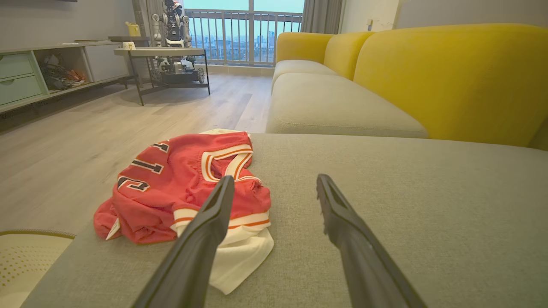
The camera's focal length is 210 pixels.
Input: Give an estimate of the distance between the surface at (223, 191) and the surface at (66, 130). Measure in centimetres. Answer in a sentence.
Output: The direct distance between the surface at (223, 191) and the surface at (66, 130) works out to 193 cm.
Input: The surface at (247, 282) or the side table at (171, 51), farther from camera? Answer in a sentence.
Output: Of the surface at (247, 282) and the side table at (171, 51), the one sitting further away is the side table at (171, 51).
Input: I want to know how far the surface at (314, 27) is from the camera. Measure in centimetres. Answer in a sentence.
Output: Along the camera's viewing axis, the surface at (314, 27) is 335 cm out.
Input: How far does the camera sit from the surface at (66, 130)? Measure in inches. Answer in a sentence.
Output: Looking through the camera, the surface at (66, 130) is about 54 in away.
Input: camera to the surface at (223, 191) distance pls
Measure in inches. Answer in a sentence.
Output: The surface at (223, 191) lies at roughly 3 in from the camera.
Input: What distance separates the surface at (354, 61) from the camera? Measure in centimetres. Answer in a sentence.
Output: From the lens, the surface at (354, 61) is about 167 cm away.
